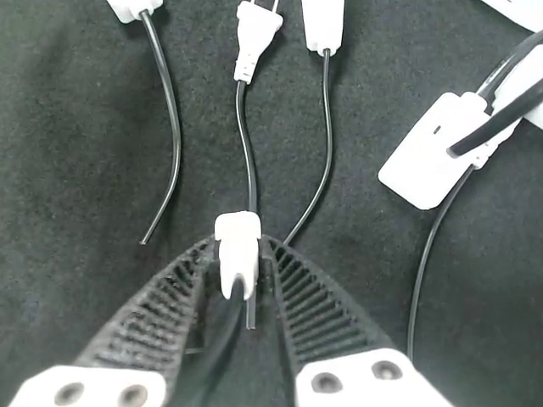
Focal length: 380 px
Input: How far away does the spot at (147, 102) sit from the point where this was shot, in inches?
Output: 8.4in
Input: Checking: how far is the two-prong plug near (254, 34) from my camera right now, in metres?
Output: 0.207m
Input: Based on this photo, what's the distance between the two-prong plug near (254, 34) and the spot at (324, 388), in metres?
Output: 0.182m
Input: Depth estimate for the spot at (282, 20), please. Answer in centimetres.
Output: 20.9cm
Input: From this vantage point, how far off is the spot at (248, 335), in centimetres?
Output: 18.3cm
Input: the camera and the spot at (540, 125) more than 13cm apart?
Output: Yes
